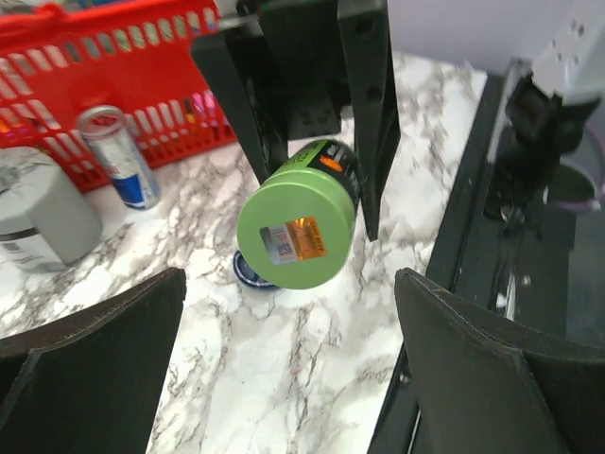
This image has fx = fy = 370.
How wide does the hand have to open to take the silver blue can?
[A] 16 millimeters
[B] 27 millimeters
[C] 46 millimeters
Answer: C
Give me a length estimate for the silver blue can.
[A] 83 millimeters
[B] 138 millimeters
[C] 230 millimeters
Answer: B
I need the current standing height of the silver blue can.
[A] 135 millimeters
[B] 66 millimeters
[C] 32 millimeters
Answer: A
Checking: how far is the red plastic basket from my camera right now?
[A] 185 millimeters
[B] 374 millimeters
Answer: B
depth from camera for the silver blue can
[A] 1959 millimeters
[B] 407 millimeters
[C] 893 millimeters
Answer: B
